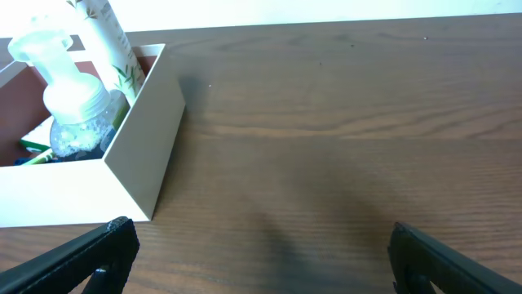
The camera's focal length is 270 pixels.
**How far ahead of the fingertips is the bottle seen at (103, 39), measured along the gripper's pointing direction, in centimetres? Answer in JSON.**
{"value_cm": 21.3}

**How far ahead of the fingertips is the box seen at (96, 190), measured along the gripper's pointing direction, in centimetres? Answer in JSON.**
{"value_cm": 10.9}

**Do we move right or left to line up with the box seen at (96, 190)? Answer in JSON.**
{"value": "left"}

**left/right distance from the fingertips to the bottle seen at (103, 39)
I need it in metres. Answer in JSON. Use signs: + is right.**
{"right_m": -0.158}

